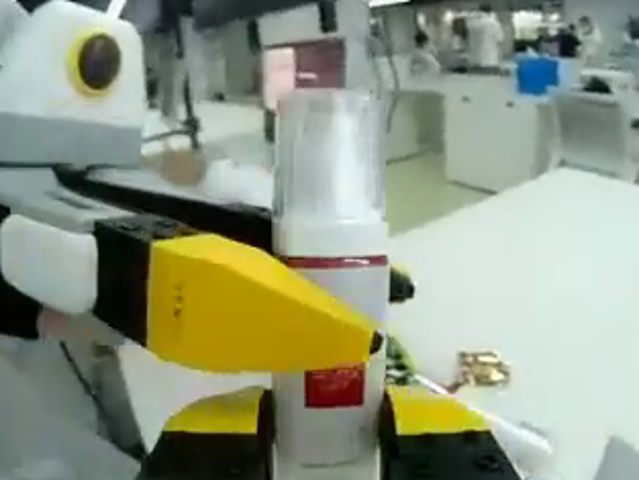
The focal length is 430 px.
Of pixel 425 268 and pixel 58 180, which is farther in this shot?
pixel 425 268

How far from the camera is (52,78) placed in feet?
0.41

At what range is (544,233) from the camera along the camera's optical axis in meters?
0.75

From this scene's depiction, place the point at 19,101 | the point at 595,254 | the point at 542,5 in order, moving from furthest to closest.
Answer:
the point at 542,5 > the point at 595,254 > the point at 19,101

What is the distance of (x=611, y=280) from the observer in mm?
570

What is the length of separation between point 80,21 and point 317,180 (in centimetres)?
11.5

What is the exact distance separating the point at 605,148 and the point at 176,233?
2085mm

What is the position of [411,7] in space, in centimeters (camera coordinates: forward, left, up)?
(494.6, -119.0, 299.5)

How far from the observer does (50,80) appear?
125mm

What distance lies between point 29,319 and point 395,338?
463 millimetres

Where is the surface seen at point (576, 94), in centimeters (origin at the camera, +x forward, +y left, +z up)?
(168.7, -120.5, 65.4)

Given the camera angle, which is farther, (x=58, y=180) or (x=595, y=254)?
(x=595, y=254)

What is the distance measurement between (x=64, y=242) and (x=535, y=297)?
62.0cm

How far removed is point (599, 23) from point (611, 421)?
5.76 metres

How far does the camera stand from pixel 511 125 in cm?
249.6

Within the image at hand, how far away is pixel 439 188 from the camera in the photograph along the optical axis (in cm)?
318.8

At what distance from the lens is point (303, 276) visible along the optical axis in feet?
0.33

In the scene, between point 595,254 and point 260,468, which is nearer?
point 260,468

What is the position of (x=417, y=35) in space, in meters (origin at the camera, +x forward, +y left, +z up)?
(5.046, -1.264, 2.614)

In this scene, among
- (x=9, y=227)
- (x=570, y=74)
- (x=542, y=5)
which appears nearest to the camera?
(x=9, y=227)

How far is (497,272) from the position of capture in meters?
0.66

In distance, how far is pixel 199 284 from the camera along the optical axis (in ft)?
0.29

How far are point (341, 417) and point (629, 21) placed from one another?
19.397 ft
